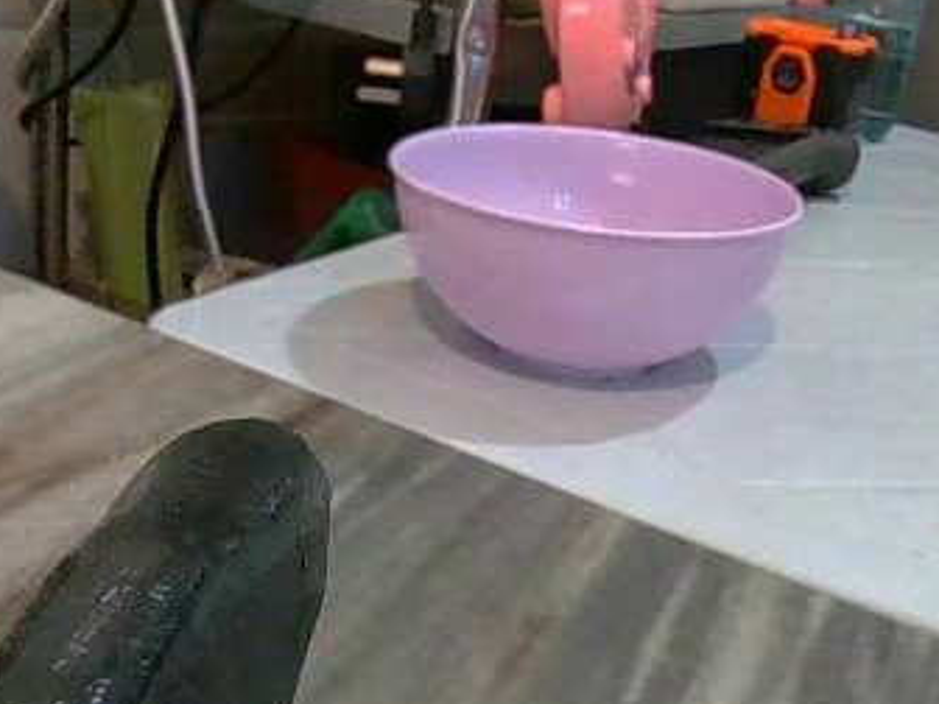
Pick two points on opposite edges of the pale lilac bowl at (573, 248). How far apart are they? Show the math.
Real span ≈ 12.3 cm
Edge pixels: (406, 227), (772, 273)
Span in the image = √((772 − 406)² + (273 − 227)²) = 369 px
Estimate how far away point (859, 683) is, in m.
0.257
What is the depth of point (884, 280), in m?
0.552
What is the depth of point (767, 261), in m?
0.381
